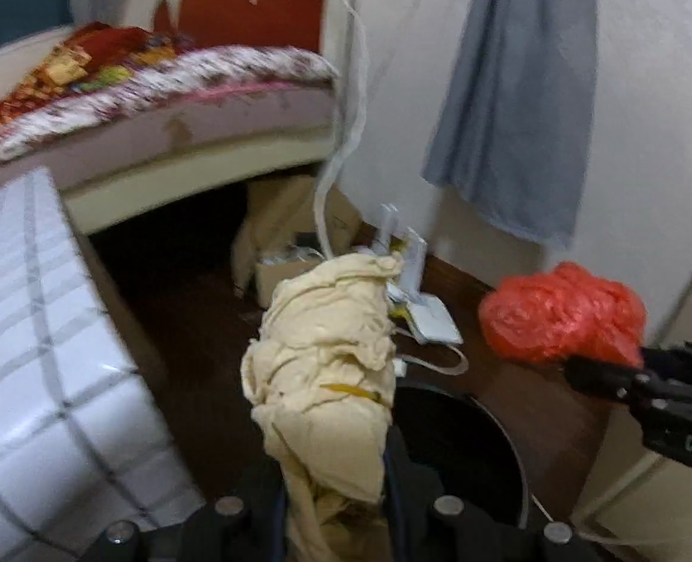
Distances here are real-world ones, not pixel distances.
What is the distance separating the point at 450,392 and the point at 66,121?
2.305ft

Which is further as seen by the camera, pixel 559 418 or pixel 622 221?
pixel 559 418

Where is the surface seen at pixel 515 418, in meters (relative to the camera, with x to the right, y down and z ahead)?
(0.324, 0.249, 0.605)

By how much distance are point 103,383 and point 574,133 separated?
1.960ft

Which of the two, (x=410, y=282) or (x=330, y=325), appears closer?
(x=330, y=325)

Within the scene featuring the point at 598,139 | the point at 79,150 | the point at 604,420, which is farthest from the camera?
the point at 604,420

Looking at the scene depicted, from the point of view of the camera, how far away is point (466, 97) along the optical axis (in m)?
0.541

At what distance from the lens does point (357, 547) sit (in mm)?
85

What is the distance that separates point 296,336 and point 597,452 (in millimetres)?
731

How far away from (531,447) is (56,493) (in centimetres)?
68.0

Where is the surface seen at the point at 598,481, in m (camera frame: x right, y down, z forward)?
(0.419, 0.303, 0.424)

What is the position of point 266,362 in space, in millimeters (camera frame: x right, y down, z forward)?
(-26, 26, 113)

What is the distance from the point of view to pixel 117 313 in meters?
0.141

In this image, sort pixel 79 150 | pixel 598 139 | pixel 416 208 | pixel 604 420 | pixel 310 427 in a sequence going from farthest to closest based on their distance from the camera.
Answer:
1. pixel 416 208
2. pixel 604 420
3. pixel 598 139
4. pixel 79 150
5. pixel 310 427

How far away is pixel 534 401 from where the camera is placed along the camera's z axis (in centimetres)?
64.3

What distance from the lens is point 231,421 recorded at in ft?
1.846

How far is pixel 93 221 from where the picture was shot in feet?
1.839

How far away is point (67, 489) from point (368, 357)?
0.123m

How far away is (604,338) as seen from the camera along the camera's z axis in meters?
0.143

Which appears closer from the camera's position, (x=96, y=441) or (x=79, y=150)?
(x=96, y=441)

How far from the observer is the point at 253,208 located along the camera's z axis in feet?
3.059

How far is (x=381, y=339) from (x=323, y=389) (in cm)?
2.8

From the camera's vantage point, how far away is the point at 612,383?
0.416ft
